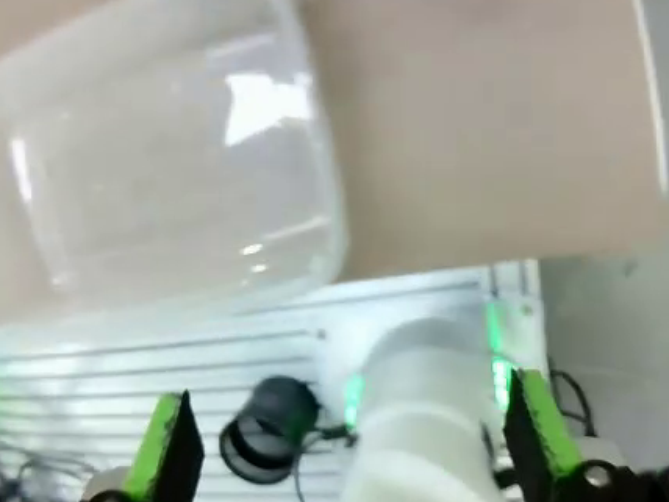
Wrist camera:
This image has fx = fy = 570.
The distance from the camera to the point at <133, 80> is 0.42 m.
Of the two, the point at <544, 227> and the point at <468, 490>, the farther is the point at <544, 227>.
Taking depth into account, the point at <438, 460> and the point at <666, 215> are 0.24 m apart.
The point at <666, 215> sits 0.37 m from the camera.
